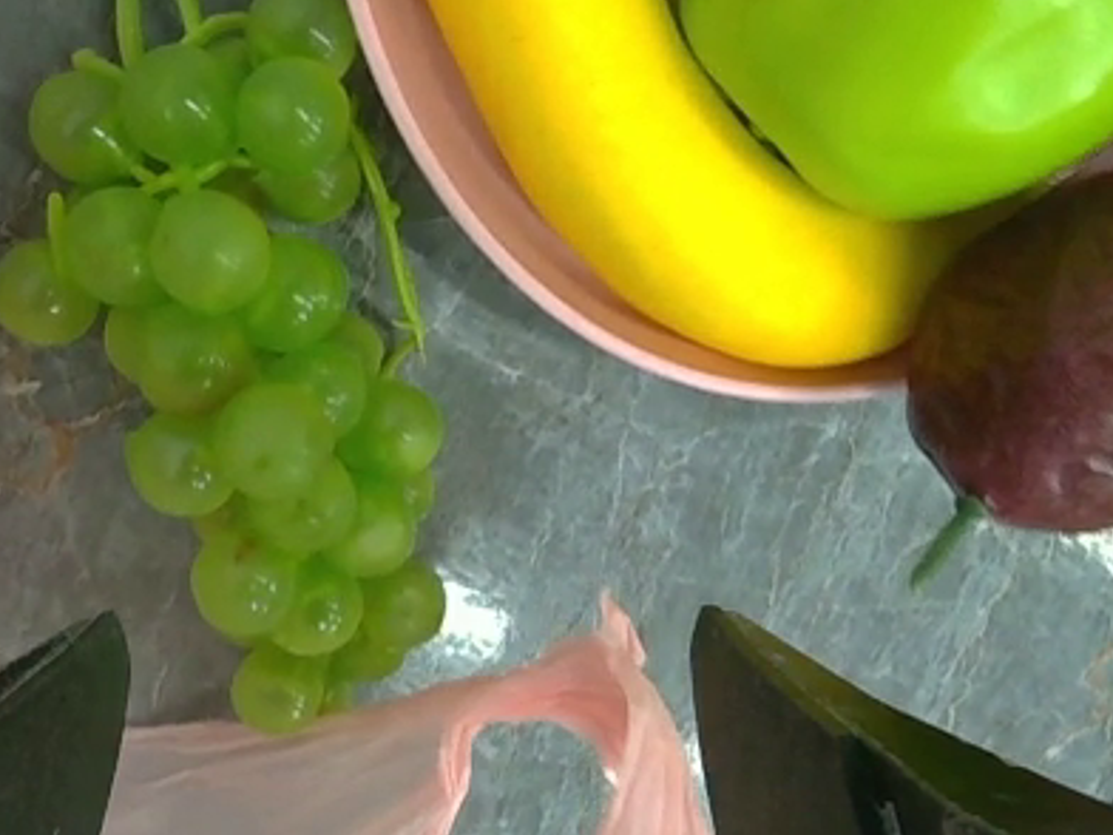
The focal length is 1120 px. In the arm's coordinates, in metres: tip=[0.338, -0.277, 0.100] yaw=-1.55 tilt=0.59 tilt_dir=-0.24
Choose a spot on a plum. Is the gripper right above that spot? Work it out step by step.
Plum: at (1105, 345)
Spot straight below the gripper: (362, 520)
Error right in the picture ~ 0.114 m
Error up in the picture ~ 0.033 m
Picture right, in the arm's axes = (cos(yaw), sin(yaw)) = (cos(-1.55), sin(-1.55)) = (0.021, -1.000)
Picture up, in the arm's axes = (-sin(yaw), cos(yaw)) = (1.000, 0.021)
Move = error right * picture right + error up * picture up = 0.114 * (0.021, -1.000) + 0.033 * (1.000, 0.021) = (0.035, -0.113) m
Goal = tip + move = (0.338, -0.277) + (0.035, -0.113) = (0.373, -0.390) m
Distance to move = sqrt(0.035**2 + (-0.113)**2) = 0.118 m
Lined up (within 0.02 m)? 0.118 >= 0.02, so no
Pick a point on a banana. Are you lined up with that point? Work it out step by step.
Banana: at (614, 132)
Spot straight below the gripper: (362, 520)
Error right in the picture ~ 0.041 m
Error up in the picture ~ 0.064 m
Picture right, in the arm's axes = (cos(yaw), sin(yaw)) = (cos(-1.55), sin(-1.55)) = (0.021, -1.000)
Picture up, in the arm's axes = (-sin(yaw), cos(yaw)) = (1.000, 0.021)
Move = error right * picture right + error up * picture up = 0.041 * (0.021, -1.000) + 0.064 * (1.000, 0.021) = (0.065, -0.040) m
Goal = tip + move = (0.338, -0.277) + (0.065, -0.040) = (0.403, -0.317) m
Distance to move = sqrt(0.065**2 + (-0.040)**2) = 0.076 m
Lined up (within 0.02 m)? 0.076 >= 0.02, so no
